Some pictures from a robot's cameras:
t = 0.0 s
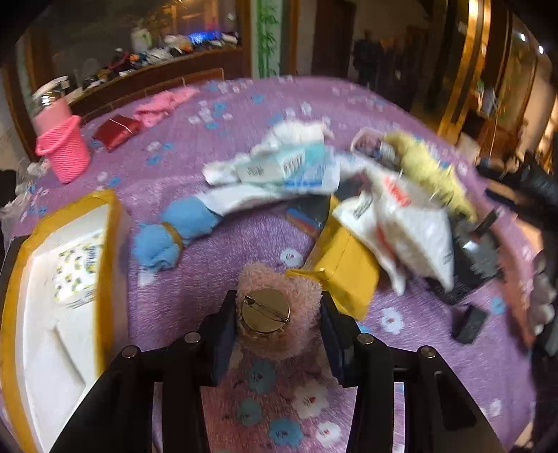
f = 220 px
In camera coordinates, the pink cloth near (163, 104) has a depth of 35.4 cm.
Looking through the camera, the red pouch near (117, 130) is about 30.3 cm away.
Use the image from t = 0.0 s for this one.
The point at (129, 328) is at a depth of 11.9 cm.
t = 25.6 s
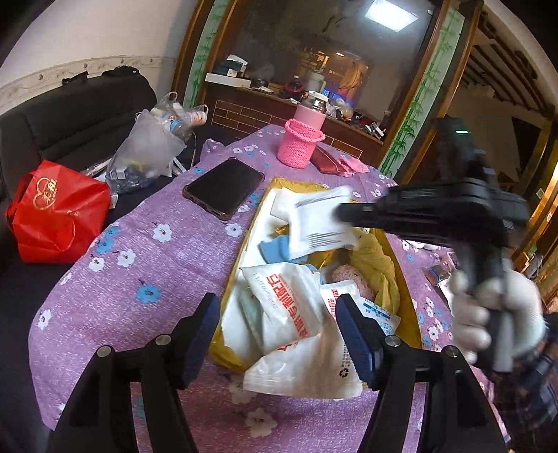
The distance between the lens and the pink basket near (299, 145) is 46.6 cm.
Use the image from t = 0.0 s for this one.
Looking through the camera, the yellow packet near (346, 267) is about 13.1 cm away.
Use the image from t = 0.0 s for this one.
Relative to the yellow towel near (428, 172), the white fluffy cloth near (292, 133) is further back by 5.0 cm.
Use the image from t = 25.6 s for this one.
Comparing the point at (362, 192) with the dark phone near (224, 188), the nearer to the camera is the dark phone near (224, 188).
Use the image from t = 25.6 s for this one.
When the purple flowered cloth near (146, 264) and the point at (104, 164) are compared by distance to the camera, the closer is the purple flowered cloth near (146, 264).
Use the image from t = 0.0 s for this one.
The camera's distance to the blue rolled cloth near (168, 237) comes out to 14.7 cm.
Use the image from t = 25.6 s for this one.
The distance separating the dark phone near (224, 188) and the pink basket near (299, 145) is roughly 23.3 cm.
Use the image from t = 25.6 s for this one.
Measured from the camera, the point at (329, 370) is 10.3 cm away.
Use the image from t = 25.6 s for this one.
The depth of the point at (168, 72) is 120.6 cm.
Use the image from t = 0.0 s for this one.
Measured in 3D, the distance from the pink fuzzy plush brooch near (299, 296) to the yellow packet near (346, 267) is 4.3 cm.
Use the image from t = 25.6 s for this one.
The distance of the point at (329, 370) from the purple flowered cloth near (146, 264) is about 18.3 cm.
